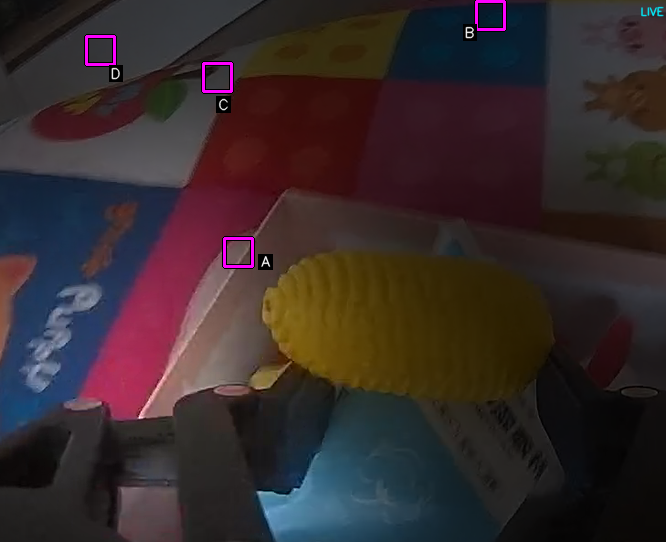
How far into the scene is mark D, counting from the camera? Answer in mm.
1316
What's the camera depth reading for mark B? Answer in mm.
430
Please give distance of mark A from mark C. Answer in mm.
154
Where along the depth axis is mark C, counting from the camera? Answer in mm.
436
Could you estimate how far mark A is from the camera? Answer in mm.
341
